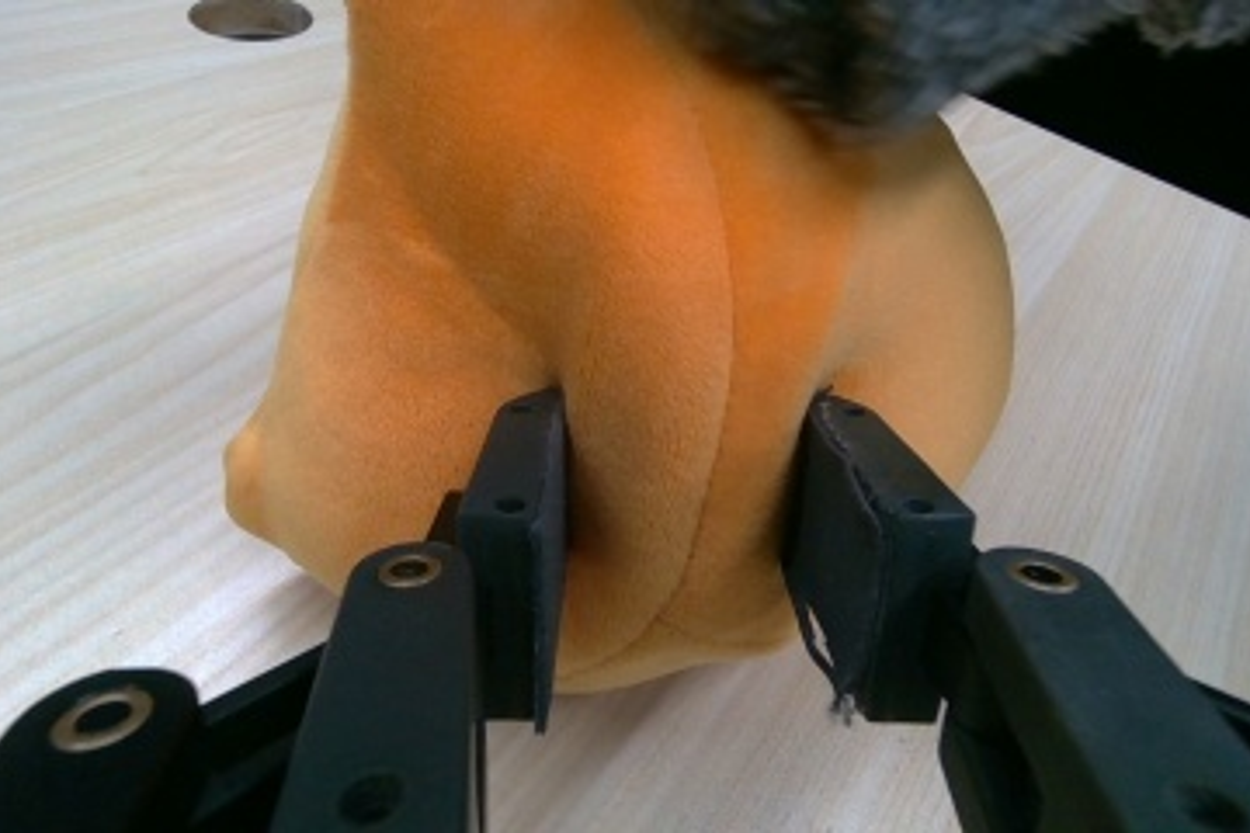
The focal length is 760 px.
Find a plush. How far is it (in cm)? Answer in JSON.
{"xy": [637, 216], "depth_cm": 9.8}
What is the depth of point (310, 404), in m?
0.107
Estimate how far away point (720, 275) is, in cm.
8.6
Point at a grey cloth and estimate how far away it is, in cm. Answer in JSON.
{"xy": [855, 74], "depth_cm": 8.2}
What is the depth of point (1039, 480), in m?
0.213
